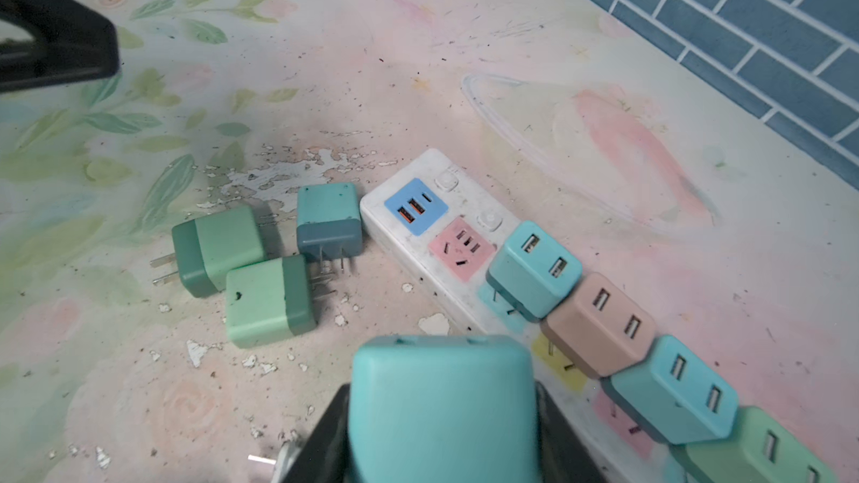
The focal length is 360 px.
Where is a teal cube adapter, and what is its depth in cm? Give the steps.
Pixel: (443, 413)
Edges: (348, 419), (537, 419)
Size in pixels = 537 - 348 = 189 px
Physical size ≈ 3.9 cm
Depth = focal length * physical size / size in pixels = 360 * 3.9 / 189 = 7.4 cm
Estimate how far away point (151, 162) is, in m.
0.282
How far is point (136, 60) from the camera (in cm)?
34.0
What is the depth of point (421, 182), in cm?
27.0
